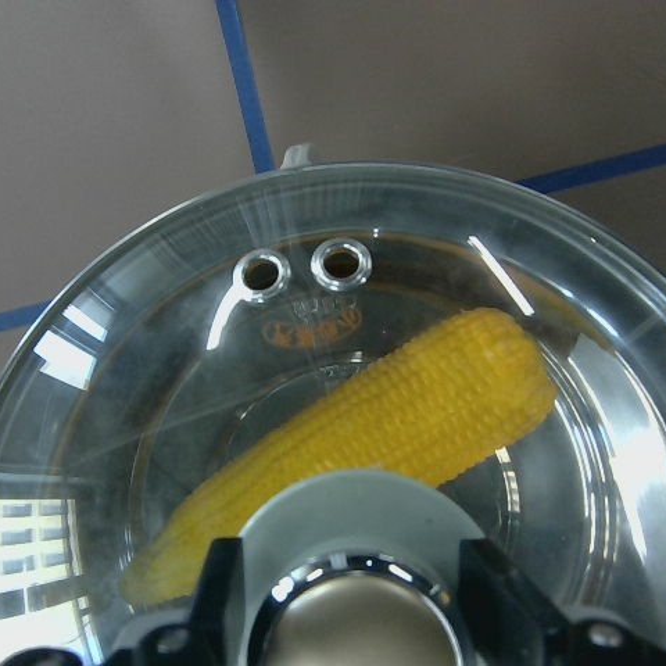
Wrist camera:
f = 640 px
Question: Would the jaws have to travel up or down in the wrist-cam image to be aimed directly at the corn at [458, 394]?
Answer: up

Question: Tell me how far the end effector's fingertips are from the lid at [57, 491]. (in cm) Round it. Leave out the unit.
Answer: 11

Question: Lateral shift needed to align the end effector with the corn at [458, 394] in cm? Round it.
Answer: right: 4

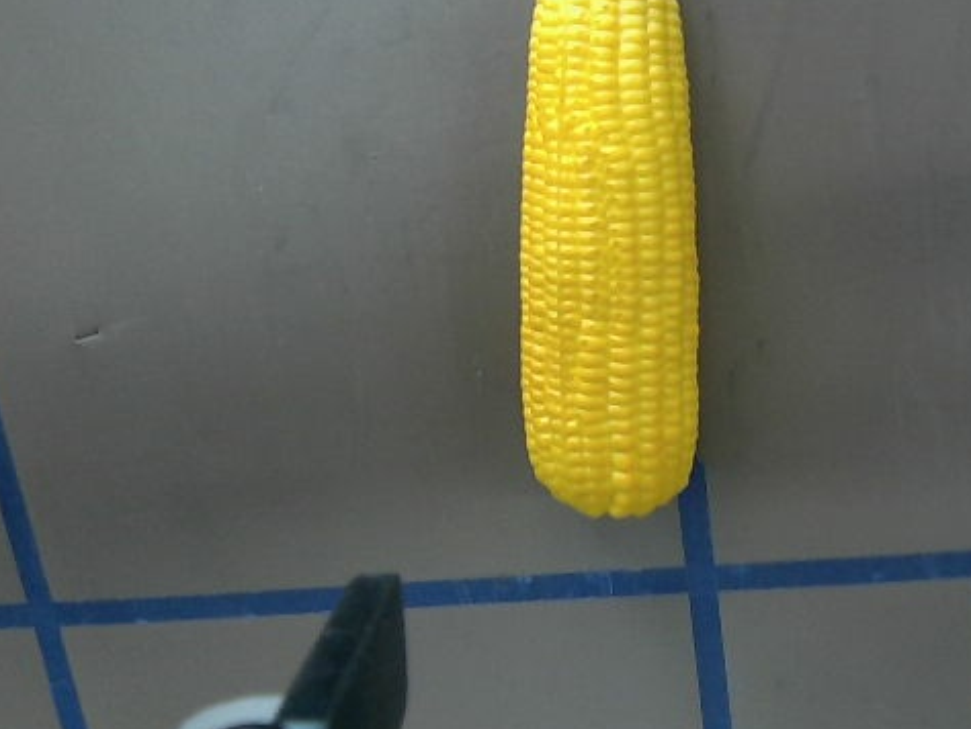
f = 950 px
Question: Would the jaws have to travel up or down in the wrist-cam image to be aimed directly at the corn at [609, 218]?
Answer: up

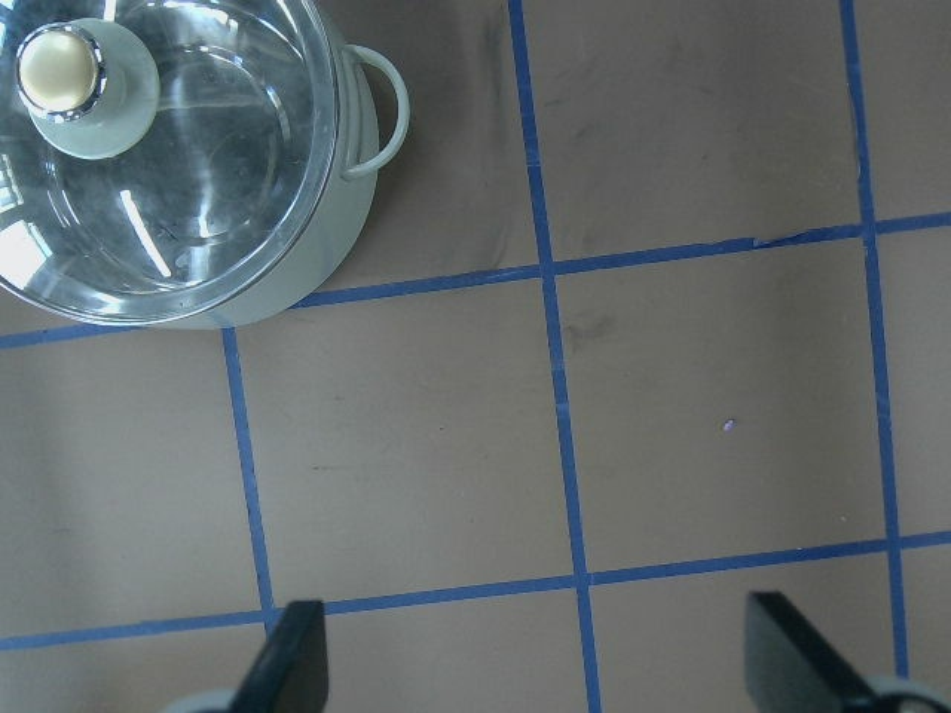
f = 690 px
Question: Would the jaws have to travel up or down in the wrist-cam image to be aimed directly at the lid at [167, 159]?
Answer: up

